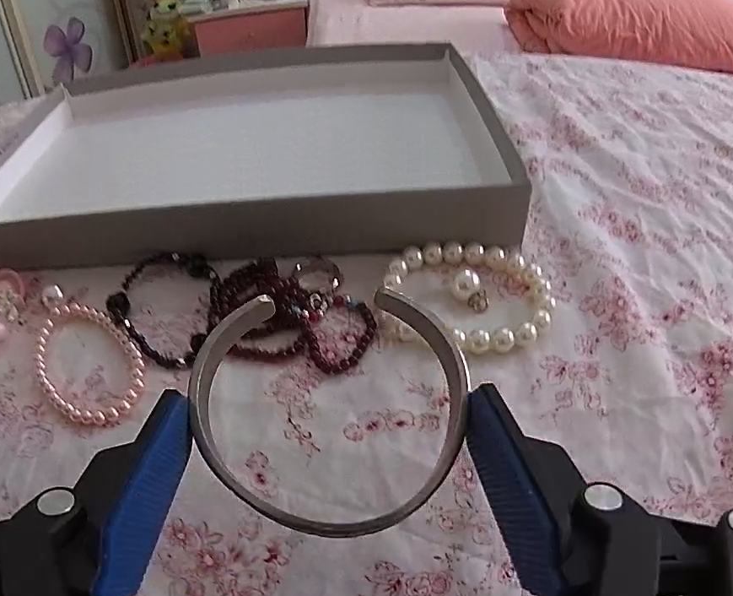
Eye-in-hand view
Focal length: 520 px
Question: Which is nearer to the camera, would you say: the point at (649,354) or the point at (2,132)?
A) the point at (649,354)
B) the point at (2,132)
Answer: A

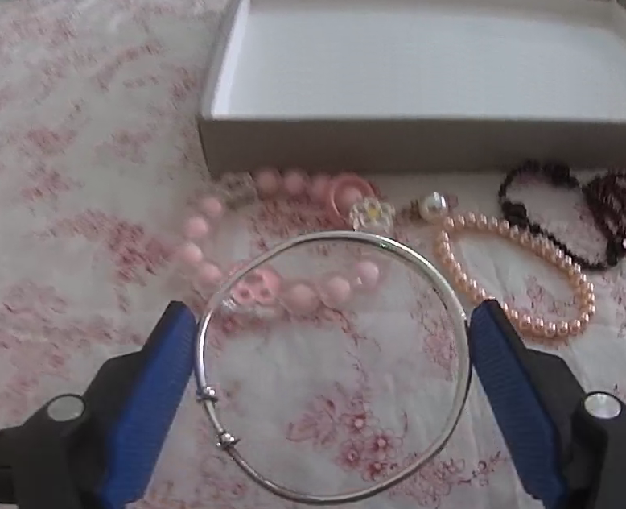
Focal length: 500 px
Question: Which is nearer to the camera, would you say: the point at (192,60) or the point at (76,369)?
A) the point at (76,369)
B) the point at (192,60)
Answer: A

